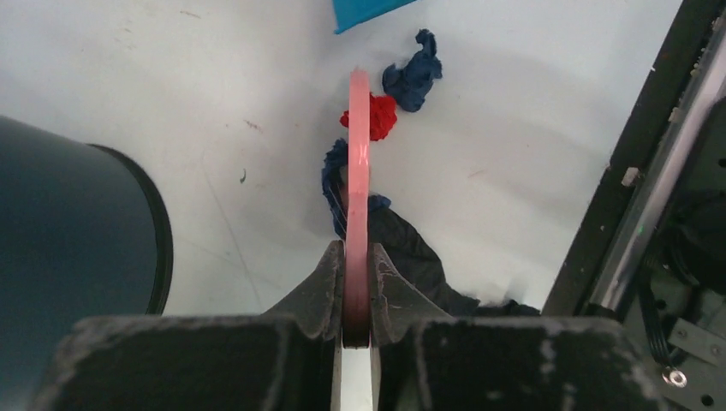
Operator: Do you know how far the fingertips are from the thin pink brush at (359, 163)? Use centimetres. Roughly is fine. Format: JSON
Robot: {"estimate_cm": 4}
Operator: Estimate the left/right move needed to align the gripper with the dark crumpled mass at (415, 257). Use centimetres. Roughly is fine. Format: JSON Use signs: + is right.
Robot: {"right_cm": 4}
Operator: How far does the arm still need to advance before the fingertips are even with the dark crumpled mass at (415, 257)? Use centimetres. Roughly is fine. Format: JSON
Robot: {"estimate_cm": 6}
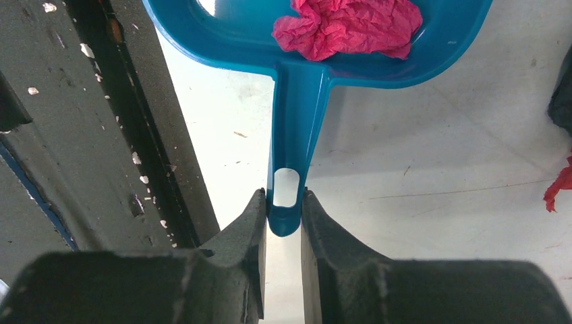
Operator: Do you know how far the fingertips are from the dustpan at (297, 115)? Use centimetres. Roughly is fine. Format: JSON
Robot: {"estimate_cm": 5}
